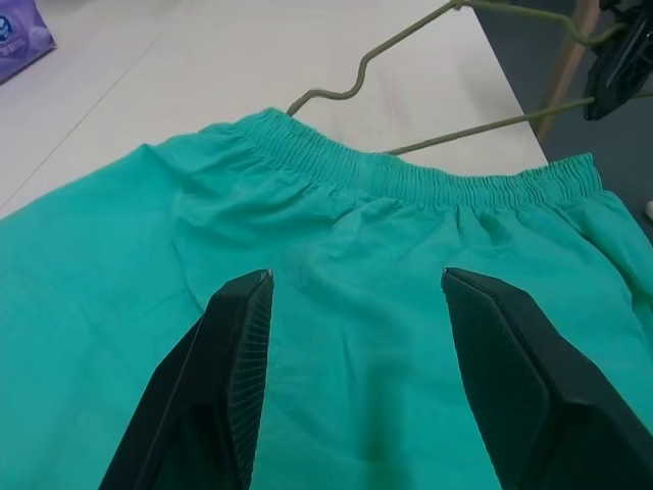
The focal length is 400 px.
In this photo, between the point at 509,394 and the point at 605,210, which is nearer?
the point at 509,394

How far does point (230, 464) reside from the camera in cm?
6.5

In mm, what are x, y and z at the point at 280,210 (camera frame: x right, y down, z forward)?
(-27, -20, 229)

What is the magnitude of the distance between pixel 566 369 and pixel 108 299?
0.20m

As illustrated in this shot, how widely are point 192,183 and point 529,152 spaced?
0.24 metres

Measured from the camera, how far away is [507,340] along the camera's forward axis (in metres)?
0.07

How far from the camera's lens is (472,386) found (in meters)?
0.09

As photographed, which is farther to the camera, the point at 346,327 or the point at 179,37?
the point at 179,37

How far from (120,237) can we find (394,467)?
181mm

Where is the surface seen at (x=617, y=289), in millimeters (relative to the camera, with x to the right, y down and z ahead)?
(141, 21, 194)

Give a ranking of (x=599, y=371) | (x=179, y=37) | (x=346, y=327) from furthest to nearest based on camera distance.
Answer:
(x=179, y=37)
(x=346, y=327)
(x=599, y=371)

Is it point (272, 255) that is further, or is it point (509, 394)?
point (272, 255)

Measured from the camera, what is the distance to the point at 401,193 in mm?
238

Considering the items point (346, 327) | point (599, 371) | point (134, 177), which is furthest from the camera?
point (134, 177)

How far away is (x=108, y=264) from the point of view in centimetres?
21.1

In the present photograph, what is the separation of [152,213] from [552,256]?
22.1cm

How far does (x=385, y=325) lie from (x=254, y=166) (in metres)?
0.14

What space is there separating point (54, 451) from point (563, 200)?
0.903ft

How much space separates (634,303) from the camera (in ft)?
0.65

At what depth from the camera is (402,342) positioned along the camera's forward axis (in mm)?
166

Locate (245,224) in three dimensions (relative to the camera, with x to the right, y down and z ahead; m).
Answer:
(-0.045, -0.013, 0.224)

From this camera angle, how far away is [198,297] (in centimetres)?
19.9

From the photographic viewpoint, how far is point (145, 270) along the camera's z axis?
8.30 inches
